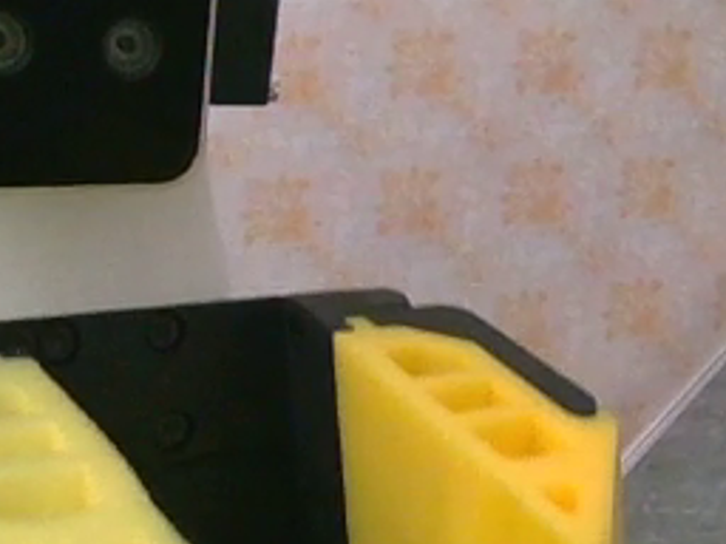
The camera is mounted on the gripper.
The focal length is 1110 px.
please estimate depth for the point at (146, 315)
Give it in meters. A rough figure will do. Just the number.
0.17

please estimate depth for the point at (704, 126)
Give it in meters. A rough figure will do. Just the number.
0.84

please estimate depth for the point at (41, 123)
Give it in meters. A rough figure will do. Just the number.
0.16

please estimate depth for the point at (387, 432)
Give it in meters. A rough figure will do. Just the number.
0.14

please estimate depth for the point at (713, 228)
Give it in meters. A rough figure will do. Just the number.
0.85

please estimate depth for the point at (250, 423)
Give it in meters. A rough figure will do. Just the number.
0.17

